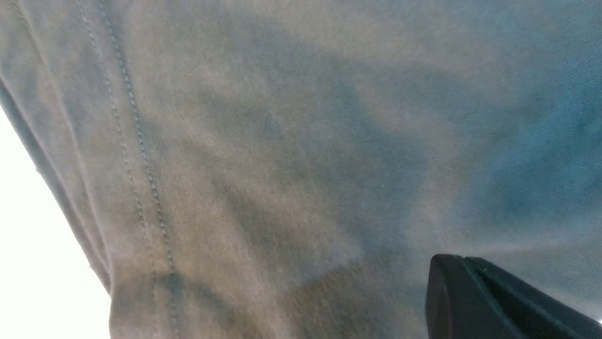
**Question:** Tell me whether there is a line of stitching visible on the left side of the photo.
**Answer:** Yes, stitching runs down the left side.

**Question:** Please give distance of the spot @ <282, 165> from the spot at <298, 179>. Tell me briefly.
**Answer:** Just about 7 millimeters.

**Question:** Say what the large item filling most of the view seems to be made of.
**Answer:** Woven fabric, possibly denim

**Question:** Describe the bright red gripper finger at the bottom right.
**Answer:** The gripper finger is black, not red.

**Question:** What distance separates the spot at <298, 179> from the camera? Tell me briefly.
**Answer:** Estimated at 134 millimeters.

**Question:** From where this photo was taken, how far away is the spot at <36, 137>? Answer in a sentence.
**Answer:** The spot at <36, 137> sits about 136 millimeters away.

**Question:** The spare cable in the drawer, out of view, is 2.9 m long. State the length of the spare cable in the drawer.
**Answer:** 2.9 m

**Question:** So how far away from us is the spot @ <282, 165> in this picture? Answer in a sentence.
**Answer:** It's roughly 133 millimeters from the lens.

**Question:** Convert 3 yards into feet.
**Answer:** 3 yards is equal to 9 feet.

